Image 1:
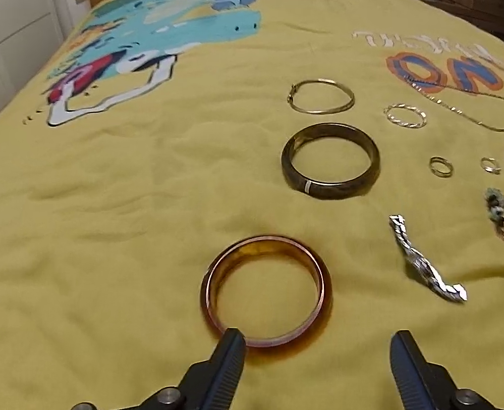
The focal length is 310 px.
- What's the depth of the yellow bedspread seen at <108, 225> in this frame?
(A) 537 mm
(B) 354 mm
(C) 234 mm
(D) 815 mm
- (C) 234 mm
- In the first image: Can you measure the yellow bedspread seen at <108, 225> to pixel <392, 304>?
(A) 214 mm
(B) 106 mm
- (A) 214 mm
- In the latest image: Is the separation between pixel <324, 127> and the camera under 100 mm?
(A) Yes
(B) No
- (B) No
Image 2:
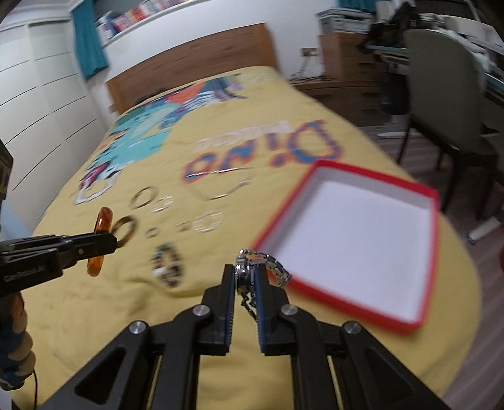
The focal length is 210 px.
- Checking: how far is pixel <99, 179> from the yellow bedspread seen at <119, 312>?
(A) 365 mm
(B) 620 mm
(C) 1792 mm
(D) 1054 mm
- (B) 620 mm
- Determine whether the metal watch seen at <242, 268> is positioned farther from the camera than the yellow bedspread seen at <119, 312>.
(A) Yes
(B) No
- (B) No
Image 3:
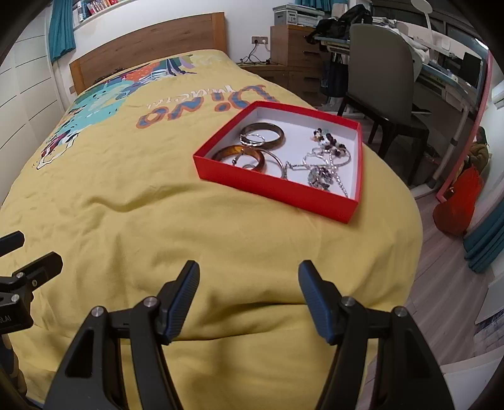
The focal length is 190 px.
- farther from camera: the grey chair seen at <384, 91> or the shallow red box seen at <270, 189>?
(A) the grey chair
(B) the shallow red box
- (A) the grey chair
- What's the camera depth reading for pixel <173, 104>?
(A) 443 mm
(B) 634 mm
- (A) 443 mm
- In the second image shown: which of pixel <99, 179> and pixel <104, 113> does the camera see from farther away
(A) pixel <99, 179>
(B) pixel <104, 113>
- (B) pixel <104, 113>
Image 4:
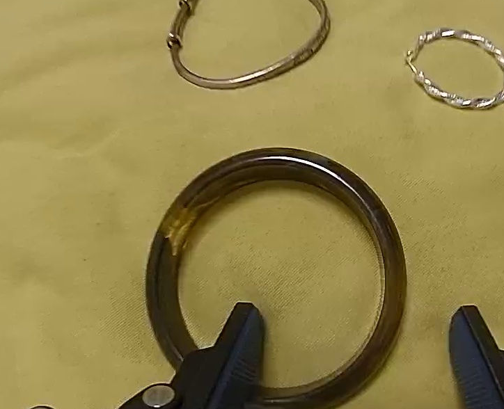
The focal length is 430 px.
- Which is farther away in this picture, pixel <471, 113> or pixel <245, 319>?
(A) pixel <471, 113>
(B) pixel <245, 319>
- (A) pixel <471, 113>
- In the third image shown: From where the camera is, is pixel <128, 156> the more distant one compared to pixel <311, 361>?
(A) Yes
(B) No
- (A) Yes
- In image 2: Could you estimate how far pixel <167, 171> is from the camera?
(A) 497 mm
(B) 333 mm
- (A) 497 mm
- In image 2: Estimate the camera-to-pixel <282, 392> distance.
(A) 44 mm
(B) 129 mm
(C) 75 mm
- (B) 129 mm
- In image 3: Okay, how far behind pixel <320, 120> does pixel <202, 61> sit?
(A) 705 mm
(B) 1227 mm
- (A) 705 mm
